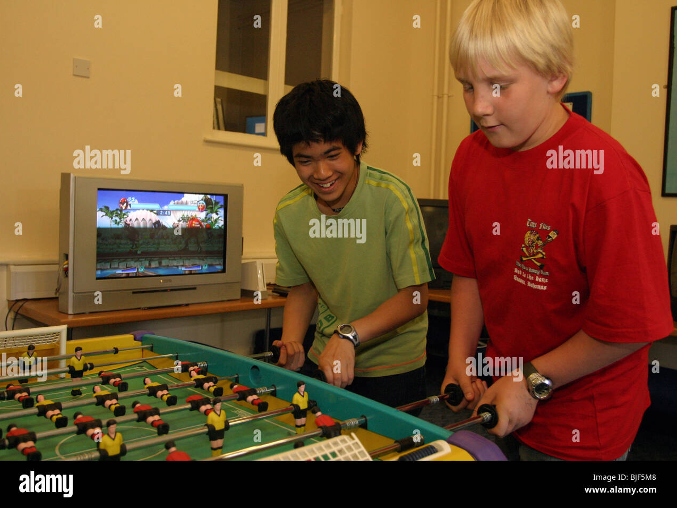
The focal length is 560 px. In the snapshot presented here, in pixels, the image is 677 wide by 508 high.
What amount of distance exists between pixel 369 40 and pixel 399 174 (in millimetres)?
1090

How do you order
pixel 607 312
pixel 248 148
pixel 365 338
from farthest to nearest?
1. pixel 248 148
2. pixel 365 338
3. pixel 607 312

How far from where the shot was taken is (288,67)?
13.0 ft

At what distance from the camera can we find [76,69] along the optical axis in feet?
9.43

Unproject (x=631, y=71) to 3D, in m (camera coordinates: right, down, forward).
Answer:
(1.73, -1.08, 3.32)

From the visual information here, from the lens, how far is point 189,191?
2.91m

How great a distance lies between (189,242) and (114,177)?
52 cm

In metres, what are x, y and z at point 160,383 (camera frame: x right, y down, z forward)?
(-0.46, 0.34, 1.46)

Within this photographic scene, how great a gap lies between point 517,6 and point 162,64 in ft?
8.76

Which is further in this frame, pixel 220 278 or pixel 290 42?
pixel 290 42

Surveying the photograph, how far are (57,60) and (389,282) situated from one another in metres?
2.25

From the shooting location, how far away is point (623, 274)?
0.92 meters

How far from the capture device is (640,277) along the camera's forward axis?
0.91 m

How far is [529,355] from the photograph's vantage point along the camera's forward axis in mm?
1139

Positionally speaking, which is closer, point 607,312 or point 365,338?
point 607,312

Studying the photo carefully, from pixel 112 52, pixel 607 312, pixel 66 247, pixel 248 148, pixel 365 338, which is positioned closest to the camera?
pixel 607 312

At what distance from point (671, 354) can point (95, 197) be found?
3.28 metres

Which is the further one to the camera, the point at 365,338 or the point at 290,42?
the point at 290,42

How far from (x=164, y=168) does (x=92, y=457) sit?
8.28 ft

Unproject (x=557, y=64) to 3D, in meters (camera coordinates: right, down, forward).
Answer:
(0.38, -0.33, 0.96)

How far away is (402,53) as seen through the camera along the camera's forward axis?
4602 mm
